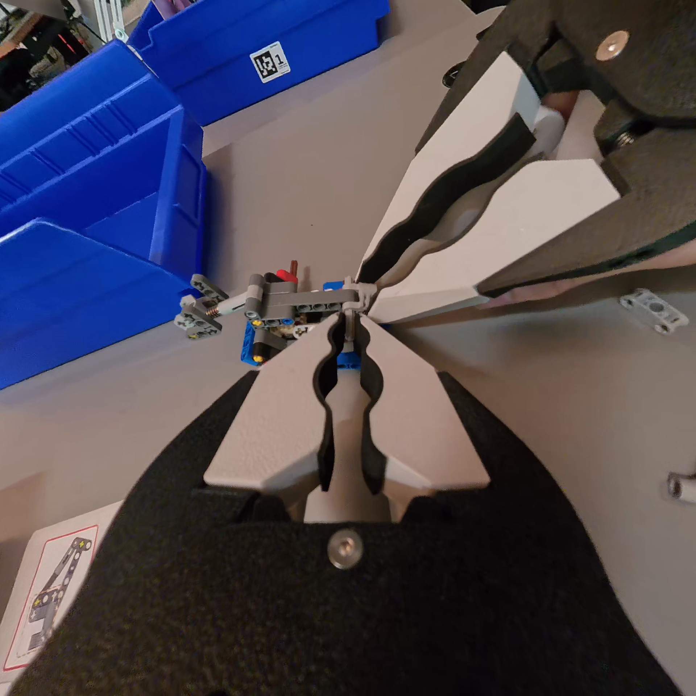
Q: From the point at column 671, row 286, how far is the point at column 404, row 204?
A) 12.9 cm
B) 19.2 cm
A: A
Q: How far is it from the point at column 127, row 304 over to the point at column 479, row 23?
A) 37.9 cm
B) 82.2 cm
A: A
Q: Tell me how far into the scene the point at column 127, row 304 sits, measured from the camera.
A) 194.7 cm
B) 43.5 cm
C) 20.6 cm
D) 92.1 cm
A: C
